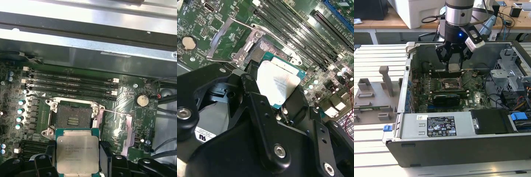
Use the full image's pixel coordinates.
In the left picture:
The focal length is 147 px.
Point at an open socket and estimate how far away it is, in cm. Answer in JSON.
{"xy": [73, 118], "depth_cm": 25.2}
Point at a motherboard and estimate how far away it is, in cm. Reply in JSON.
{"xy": [7, 111], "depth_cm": 25.5}
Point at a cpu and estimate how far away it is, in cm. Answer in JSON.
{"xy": [76, 154], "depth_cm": 14.8}
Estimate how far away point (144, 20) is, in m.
0.277
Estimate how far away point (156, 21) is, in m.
0.277
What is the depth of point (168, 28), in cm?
27.6
